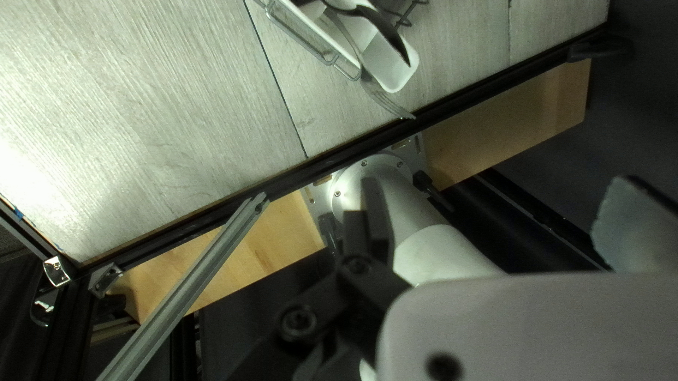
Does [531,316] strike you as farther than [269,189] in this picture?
No

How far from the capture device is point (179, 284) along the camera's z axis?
391 mm

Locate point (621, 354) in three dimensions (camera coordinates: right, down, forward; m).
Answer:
(0.051, 0.029, 0.068)

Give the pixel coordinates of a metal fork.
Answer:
(381, 97)

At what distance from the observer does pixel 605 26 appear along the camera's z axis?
54.1 centimetres

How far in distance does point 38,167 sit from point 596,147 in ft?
2.61

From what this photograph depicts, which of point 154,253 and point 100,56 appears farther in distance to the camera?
point 154,253

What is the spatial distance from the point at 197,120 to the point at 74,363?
267 mm

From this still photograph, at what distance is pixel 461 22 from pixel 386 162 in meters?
0.19

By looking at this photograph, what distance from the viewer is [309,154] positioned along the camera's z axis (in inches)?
19.29

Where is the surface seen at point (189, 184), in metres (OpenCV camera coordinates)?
(-0.173, -0.006, 0.455)

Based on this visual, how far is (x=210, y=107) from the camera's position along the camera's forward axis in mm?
417

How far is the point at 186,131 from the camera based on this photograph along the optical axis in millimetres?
422

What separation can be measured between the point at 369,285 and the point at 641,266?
0.10 metres

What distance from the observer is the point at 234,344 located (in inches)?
31.68

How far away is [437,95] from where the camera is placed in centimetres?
50.9

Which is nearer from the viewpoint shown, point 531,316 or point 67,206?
point 531,316

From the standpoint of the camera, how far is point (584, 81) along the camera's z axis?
0.59 m
